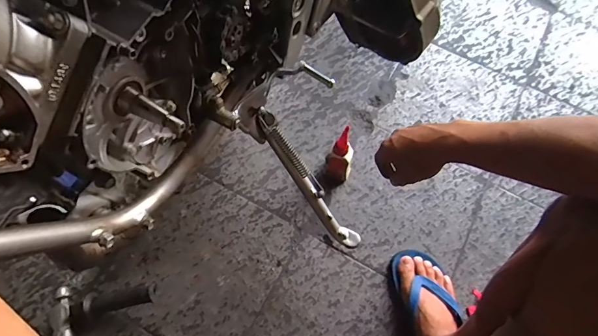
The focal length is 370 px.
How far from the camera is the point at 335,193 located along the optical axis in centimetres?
76.7

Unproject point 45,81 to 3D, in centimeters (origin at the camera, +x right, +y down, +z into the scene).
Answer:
(-18.5, -6.3, 27.4)

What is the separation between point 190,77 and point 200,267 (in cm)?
42.7

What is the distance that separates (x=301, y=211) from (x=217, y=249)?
18.0 cm

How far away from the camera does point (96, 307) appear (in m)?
0.62

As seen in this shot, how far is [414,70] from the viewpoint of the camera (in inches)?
35.29

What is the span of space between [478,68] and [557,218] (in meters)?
0.65

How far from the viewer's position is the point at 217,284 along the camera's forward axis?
69.1 cm

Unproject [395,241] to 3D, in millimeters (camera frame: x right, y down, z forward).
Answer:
(195, 149, 727)

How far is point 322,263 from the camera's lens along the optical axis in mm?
711

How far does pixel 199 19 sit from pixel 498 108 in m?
0.74

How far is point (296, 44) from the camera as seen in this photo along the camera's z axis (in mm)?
485

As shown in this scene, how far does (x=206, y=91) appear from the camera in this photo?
434 mm

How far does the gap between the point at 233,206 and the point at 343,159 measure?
0.25 m

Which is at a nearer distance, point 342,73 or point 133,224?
point 133,224

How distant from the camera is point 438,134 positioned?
42.8 centimetres

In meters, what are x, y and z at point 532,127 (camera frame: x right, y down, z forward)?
(0.225, -0.038, 0.345)

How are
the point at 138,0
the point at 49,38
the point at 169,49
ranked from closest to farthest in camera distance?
the point at 49,38 → the point at 138,0 → the point at 169,49

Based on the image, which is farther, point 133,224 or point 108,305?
point 108,305

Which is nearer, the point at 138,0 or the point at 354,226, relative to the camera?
the point at 138,0

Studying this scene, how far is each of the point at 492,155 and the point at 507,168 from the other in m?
0.02

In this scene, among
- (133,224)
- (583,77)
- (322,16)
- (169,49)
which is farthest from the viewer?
(583,77)

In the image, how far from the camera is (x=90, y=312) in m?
0.62
